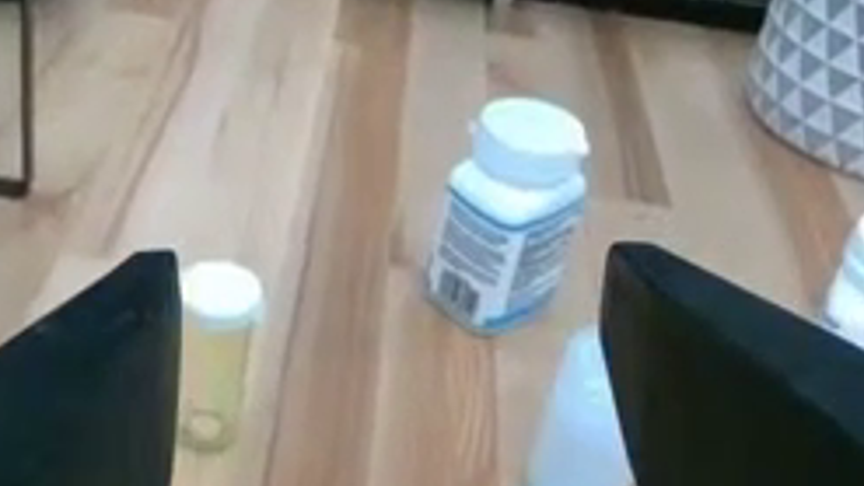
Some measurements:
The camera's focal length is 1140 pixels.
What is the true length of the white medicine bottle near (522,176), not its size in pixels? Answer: 9.1 centimetres
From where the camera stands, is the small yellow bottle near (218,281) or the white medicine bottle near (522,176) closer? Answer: the small yellow bottle
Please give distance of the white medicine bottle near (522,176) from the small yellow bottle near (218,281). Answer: 12.5 centimetres
